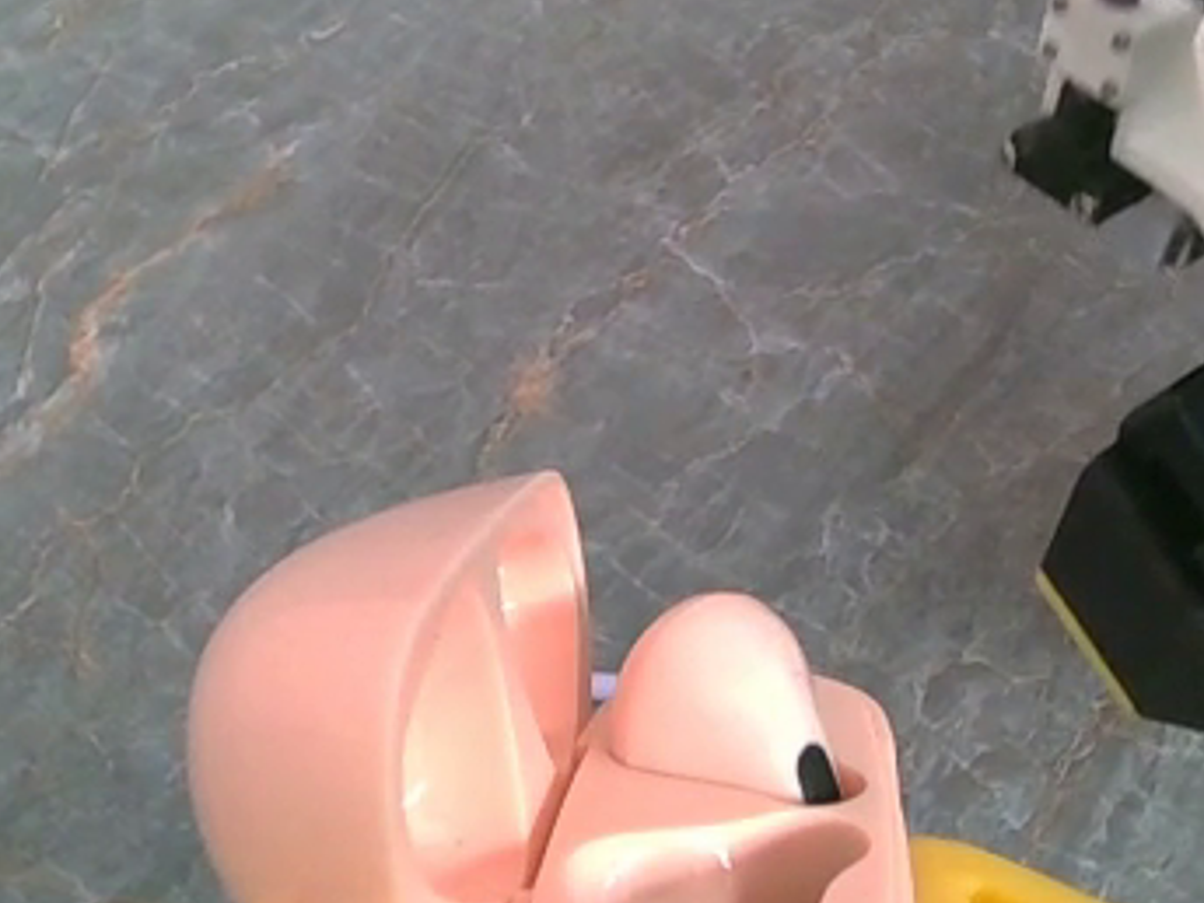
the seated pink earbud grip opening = 1.2 centimetres
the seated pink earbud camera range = 8.1 centimetres
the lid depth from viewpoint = 6.3 centimetres
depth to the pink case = 6.7 centimetres
